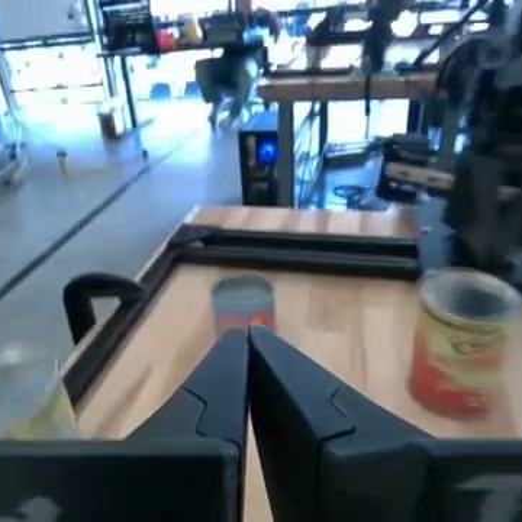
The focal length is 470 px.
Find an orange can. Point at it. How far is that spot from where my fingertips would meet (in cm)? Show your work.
Where the fingertips would meet: at (243, 348), depth ≈ 11.0 cm
Orange can: at (471, 303), depth ≈ 33.4 cm
Ahead = object depth - fingertip depth = 33.4 - 11.0 = 22.4 cm
Right of the fingertips ≈ 18.5 cm
Down from the fingertips ≈ 0.8 cm
Straight-line distance = √(ahead² + right² + down²) = √(22.4² + 18.5² + 0.8²) = 29.1 cm
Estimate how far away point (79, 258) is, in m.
2.38
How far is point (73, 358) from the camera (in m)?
0.46
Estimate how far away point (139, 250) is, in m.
2.40
